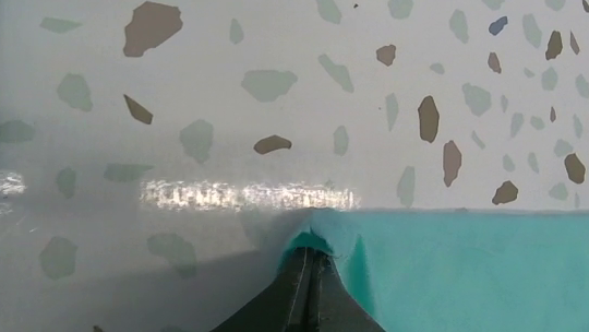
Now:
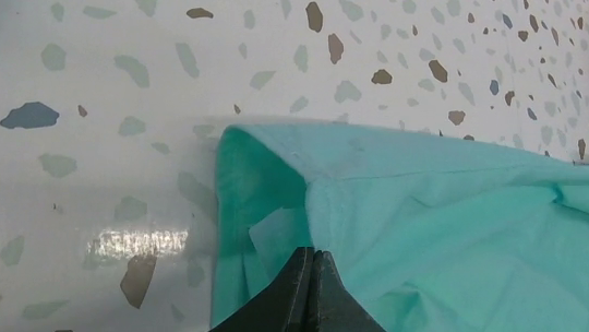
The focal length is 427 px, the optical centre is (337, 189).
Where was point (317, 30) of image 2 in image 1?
[431, 139]
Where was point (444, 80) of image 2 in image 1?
[580, 180]
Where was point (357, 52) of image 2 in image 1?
[478, 163]
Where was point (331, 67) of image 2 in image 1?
[443, 192]
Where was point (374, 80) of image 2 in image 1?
[496, 199]
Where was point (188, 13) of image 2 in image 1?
[256, 147]
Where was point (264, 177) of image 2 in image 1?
out of view
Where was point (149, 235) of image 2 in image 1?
out of view
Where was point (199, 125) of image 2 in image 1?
hidden
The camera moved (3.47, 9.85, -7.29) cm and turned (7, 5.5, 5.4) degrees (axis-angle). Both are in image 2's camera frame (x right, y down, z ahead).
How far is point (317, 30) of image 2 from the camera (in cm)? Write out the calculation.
In image 1: (431, 139)
Lens distortion: small
With the camera's turn undone = (431, 139) rotated by (-7, -5.5, -5.4) degrees = (386, 185)
Parallax in y = 185 - 30 = 155 px
Pixels from centre = 185 - 189 = -4 px
Depth = (focal length * move down - pixels from centre * move ahead) / parallax = (427 * 9.85 - (-4) * (-7.29)) / 155 = (4205.95 - 29.16) / 155 = 4176.79 / 155 = 26.9 cm
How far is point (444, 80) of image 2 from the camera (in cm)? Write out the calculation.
In image 1: (580, 180)
Lens distortion: small
With the camera's turn undone = (580, 180) rotated by (-7, -5.5, -5.4) degrees = (529, 211)
Parallax in y = 211 - 80 = 131 px
Pixels from centre = 211 - 189 = 22 px
Depth = (focal length * move down - pixels from centre * move ahead) / parallax = (427 * 9.85 - 22 * (-7.29)) / 131 = (4205.95 - (-160.38)) / 131 = 4366.33 / 131 = 33.3 cm
